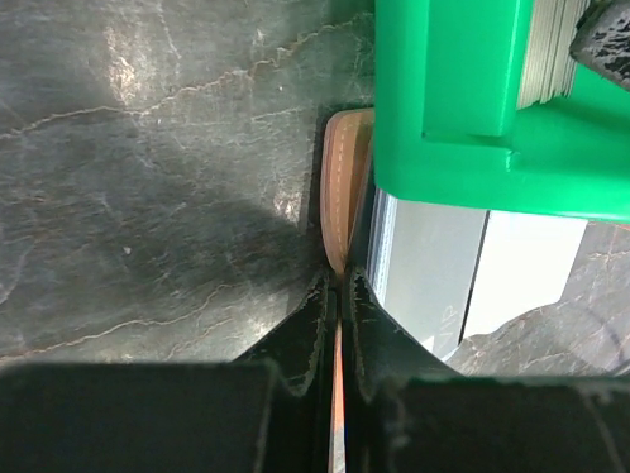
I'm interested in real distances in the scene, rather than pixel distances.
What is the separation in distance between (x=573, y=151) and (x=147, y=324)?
0.355 ft

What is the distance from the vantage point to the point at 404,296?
0.543 ft

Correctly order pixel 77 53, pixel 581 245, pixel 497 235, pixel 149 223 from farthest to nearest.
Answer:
pixel 581 245, pixel 497 235, pixel 149 223, pixel 77 53

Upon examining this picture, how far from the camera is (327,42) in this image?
11.8 cm

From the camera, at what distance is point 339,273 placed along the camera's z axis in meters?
0.143

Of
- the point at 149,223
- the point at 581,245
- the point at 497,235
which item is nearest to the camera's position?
the point at 149,223

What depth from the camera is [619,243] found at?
29.8 centimetres

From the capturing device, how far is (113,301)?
0.116 m

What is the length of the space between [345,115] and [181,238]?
0.050m

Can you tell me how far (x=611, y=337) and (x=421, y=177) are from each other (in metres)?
0.350

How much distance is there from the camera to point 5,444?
1.34 inches

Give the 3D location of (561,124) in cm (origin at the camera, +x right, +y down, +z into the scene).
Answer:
(6.0, -2.8, 11.7)

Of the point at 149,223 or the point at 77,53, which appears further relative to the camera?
the point at 149,223

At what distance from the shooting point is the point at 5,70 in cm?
8.5

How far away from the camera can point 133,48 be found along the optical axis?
9.5cm

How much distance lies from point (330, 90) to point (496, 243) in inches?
4.09

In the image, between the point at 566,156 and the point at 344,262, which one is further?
the point at 344,262

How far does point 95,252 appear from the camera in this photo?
10.8 cm

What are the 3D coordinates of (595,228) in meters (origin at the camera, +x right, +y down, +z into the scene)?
(0.155, -0.004, 0.264)

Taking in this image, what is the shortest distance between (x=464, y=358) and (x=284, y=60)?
0.175 metres

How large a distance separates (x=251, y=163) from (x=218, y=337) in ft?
0.164

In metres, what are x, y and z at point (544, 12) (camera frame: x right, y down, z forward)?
(0.056, -0.055, 0.115)

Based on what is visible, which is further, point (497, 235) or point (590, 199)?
point (497, 235)
